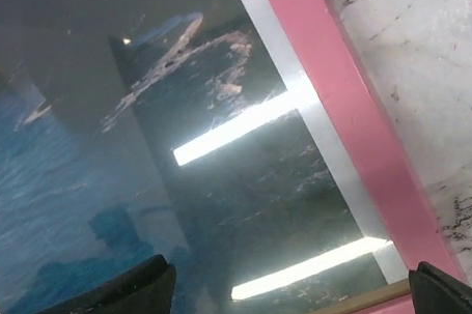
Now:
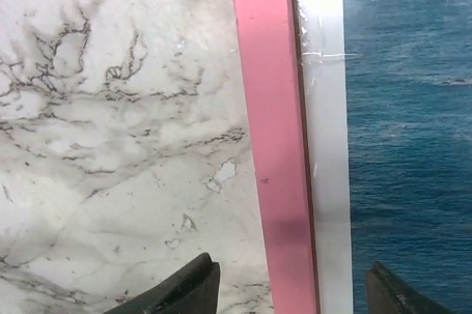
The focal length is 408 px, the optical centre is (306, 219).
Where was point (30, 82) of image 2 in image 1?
out of view
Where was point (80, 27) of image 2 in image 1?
out of view
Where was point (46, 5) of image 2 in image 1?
out of view
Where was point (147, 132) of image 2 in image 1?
out of view
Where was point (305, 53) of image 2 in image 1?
out of view
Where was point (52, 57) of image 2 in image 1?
out of view
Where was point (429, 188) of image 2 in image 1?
out of view
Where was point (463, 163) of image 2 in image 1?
out of view
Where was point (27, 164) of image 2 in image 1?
out of view
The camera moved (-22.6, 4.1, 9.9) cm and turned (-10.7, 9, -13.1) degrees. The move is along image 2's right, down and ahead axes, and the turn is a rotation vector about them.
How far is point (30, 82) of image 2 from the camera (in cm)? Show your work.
Same point in image 1: out of view, so can't triangulate
Estimated depth ≈ 19.5 cm
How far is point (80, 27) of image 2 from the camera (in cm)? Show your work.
Same point in image 1: out of view, so can't triangulate
Estimated depth ≈ 17.8 cm
